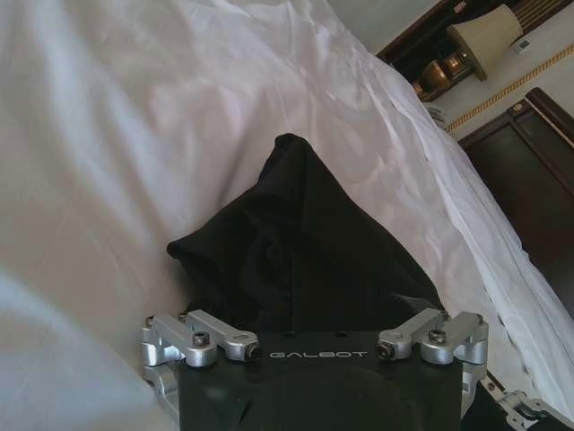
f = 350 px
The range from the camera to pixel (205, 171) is 0.228 m.
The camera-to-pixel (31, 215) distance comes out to 0.139 m.
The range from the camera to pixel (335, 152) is 0.404 m.
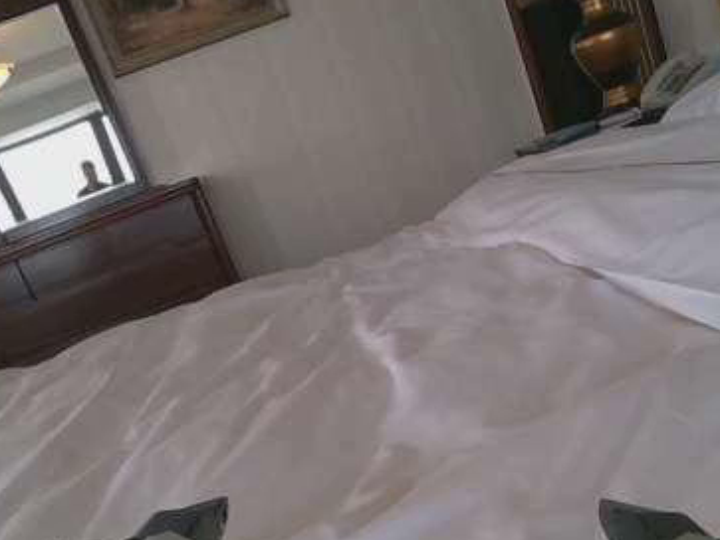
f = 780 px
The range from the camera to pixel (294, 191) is 3.581 m.
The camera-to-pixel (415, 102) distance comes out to 3.607 m.
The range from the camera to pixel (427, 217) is 3.655 m.
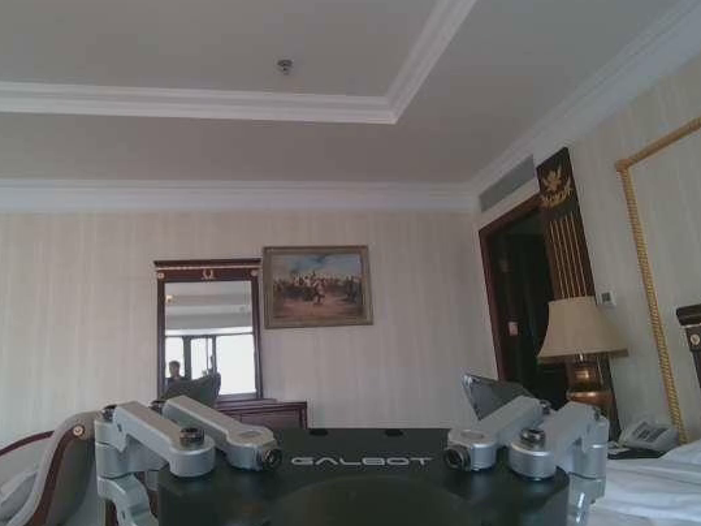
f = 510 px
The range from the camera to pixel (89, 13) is 2.123 m.
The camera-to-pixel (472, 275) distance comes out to 4.110 m.
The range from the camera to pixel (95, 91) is 2.649 m.
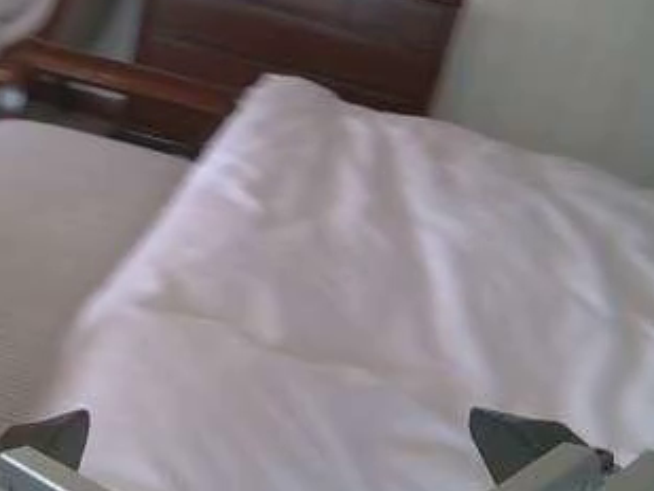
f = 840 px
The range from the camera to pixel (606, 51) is 3.574 m.
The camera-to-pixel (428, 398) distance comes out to 0.583 m.
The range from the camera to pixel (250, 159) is 0.988 m.
